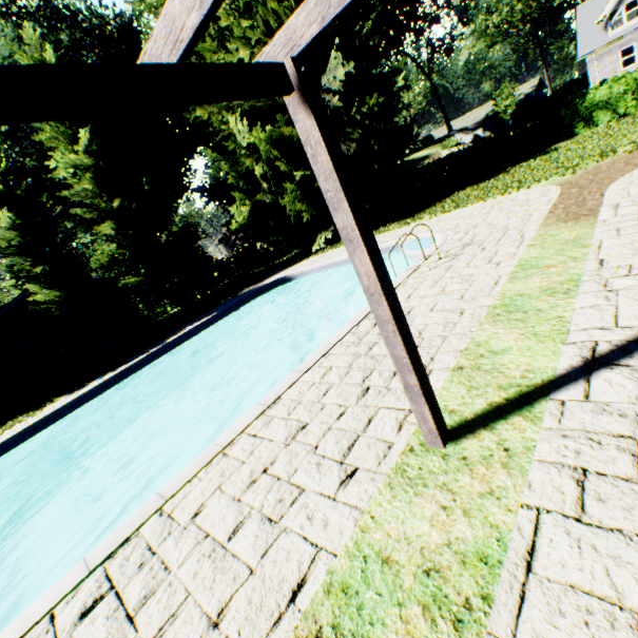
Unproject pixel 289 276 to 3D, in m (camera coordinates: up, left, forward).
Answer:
(2.09, 1.46, 16.80)

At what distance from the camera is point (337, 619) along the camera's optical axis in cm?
202

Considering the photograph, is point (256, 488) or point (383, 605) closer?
point (383, 605)

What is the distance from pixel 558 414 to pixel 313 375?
3.22 m

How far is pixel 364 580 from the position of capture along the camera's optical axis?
2.16 metres

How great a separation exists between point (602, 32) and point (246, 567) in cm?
4514

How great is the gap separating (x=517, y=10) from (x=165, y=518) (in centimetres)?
8930

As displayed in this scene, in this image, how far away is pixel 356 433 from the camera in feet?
11.5

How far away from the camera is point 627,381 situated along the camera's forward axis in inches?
106

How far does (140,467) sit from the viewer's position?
34.1ft

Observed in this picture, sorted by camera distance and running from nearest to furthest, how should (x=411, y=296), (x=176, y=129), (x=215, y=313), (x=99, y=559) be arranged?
(x=99, y=559) < (x=411, y=296) < (x=215, y=313) < (x=176, y=129)

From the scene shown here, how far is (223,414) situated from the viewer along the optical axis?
11001 mm

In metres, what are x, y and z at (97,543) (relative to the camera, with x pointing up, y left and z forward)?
(-5.39, 5.31, 8.03)

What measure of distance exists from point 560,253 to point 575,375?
337 centimetres

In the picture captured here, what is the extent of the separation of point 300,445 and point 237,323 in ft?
42.1

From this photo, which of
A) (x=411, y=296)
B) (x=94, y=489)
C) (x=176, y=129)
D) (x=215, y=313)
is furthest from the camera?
(x=176, y=129)

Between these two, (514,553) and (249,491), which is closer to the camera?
(514,553)

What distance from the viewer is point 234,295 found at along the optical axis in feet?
59.5

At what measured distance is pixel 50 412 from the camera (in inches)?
430

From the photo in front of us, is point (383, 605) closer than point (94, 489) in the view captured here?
Yes

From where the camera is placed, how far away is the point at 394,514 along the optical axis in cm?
249

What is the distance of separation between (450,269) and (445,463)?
5156 millimetres

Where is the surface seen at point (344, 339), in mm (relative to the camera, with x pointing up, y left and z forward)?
(-361, -455, 6045)
